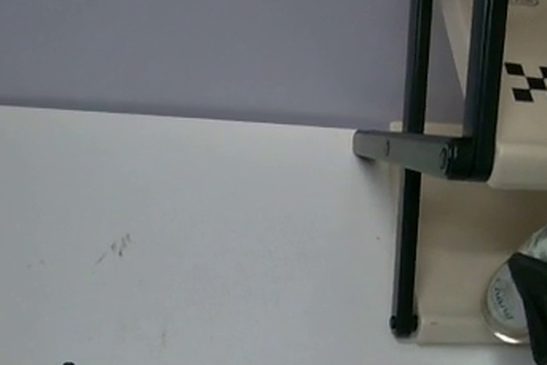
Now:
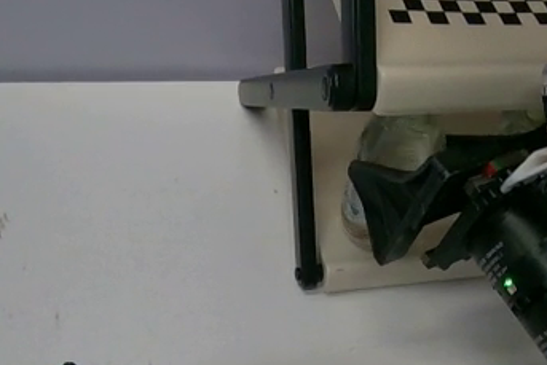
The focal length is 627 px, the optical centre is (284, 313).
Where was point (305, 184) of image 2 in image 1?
[409, 237]
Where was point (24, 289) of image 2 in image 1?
[138, 305]
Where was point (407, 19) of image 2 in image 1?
[529, 98]
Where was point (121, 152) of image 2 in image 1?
[239, 187]
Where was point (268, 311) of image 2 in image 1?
[359, 353]
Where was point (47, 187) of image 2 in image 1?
[168, 213]
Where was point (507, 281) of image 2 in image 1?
moved
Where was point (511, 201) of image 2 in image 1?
moved
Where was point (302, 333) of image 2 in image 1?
out of view
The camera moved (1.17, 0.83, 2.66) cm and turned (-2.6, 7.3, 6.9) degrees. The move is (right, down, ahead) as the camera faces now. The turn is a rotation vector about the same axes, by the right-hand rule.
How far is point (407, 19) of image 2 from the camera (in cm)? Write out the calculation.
Same point in image 1: (529, 98)
Lens distortion: small
Without the rotation = (529, 98) rotated by (2.6, -7.3, -6.9) degrees = (416, 52)
Disparity in y = 52 − 19 = 33 px
Pixels from centre = 52 − 313 = -261 px
Depth = (focal length × move down − pixels from centre × move ahead) / disparity = (627 × 0.83 − (-261) × 2.66) / 33 = (520.41 − (-694.26)) / 33 = 1214.67 / 33 = 36.8 cm
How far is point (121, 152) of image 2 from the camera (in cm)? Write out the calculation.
Same point in image 1: (239, 187)
Lens distortion: small
Without the rotation = (239, 187) rotated by (2.6, -7.3, -6.9) degrees = (140, 166)
Disparity in x = 140 − 121 = 19 px
Pixels from centre = 140 − 284 = -144 px
Depth = (focal length × move right − pixels from centre × move ahead) / disparity = (627 × 1.17 − (-144) × 2.66) / 19 = (733.59 − (-383.04)) / 19 = 1116.63 / 19 = 58.8 cm
